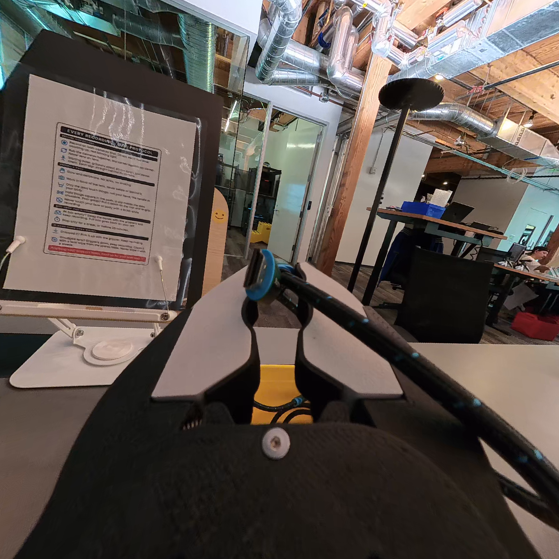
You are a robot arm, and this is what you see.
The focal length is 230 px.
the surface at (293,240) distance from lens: 447cm
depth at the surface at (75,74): 36cm
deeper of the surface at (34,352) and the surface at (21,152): the surface at (34,352)
